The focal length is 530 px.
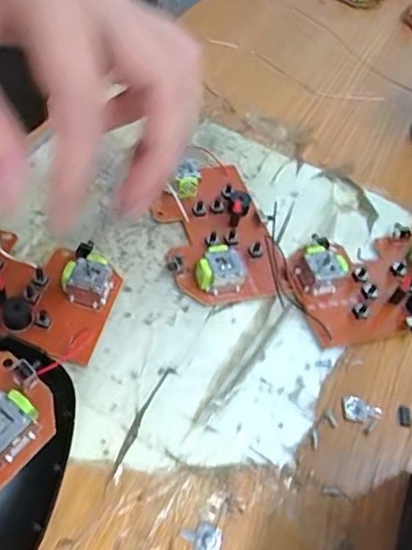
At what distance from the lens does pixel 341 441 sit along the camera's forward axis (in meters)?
0.217

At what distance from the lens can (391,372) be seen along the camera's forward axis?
0.793 ft

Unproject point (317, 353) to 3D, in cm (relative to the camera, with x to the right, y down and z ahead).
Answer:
(4.9, 3.5, 23.9)

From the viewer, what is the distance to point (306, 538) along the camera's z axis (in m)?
0.191

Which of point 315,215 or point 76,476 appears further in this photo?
point 315,215

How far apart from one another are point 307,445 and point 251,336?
5.2 centimetres

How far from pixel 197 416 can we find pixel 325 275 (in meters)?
0.089

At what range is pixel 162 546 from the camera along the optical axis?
0.181 meters

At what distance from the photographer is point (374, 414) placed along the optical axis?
22.7 centimetres

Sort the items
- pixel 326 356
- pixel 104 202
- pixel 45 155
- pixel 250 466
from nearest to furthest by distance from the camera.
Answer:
pixel 45 155 → pixel 250 466 → pixel 326 356 → pixel 104 202

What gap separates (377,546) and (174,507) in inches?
2.91

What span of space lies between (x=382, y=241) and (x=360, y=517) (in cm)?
14.3

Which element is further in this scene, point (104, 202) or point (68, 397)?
point (104, 202)

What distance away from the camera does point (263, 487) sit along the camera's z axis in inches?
7.85

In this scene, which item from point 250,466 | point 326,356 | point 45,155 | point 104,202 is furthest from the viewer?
point 104,202

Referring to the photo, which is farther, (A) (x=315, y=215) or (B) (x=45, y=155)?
(A) (x=315, y=215)

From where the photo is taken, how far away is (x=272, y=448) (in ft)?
0.681

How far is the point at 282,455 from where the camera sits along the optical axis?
0.207 metres

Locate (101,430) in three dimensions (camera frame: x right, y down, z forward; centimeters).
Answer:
(-4.0, 6.0, 20.2)

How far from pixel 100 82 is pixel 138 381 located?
0.388 feet

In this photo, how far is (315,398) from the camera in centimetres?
22.4

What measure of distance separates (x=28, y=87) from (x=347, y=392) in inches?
6.75

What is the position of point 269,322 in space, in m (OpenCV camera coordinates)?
(0.029, 0.022, 0.245)
